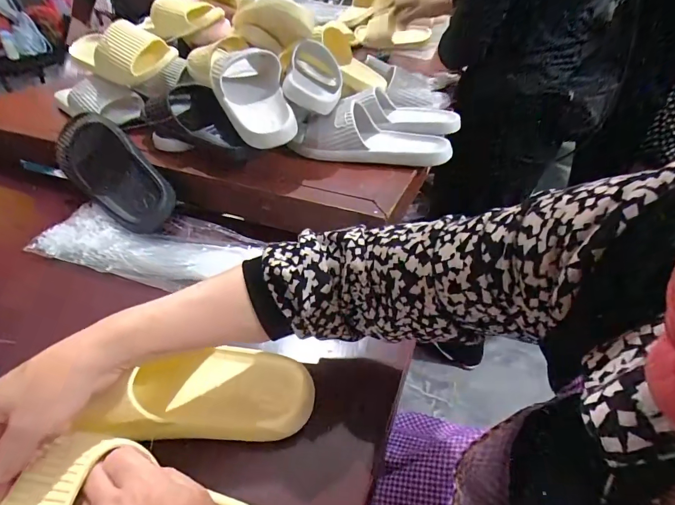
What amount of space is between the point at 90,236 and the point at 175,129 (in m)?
0.208

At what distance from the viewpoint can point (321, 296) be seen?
1.046ft

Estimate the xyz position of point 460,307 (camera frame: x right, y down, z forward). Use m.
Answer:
(0.090, 0.040, 0.276)

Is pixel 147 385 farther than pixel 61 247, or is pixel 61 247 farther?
pixel 61 247

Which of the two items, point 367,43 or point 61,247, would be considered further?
point 367,43

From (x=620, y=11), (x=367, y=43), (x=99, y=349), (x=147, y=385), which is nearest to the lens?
(x=99, y=349)

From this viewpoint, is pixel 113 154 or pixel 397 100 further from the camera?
pixel 397 100

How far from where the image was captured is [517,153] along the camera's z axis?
0.843 meters

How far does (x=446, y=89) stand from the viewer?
2.860 feet

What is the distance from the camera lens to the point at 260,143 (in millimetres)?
531

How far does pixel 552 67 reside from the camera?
78.1 centimetres

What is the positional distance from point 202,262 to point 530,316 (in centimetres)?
40.1

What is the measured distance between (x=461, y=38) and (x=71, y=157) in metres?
0.740

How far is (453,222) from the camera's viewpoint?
0.974ft

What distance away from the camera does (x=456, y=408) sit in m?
1.177

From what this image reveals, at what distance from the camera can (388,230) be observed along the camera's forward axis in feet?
1.087

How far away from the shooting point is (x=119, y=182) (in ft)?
1.879

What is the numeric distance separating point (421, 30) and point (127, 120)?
0.968m

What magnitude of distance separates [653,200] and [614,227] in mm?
22

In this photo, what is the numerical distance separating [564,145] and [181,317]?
0.888 m

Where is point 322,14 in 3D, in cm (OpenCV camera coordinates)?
(-6.0, -95.9, 153.2)

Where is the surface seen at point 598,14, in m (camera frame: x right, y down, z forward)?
(0.516, -0.472, 0.751)

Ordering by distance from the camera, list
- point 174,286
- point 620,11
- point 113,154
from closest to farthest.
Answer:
point 174,286, point 113,154, point 620,11
